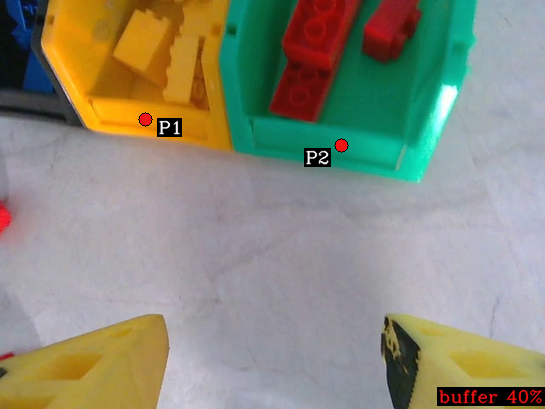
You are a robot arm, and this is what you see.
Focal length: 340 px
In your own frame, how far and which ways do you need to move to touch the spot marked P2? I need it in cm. That's 4.1 cm right, 1.7 cm up and 12.7 cm forward.
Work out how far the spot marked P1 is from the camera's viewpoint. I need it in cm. That's 23.4 cm.
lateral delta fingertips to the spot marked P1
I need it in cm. Something like 8.9 cm left.
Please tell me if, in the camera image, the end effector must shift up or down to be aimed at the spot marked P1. It has to go up to point at the spot marked P1.
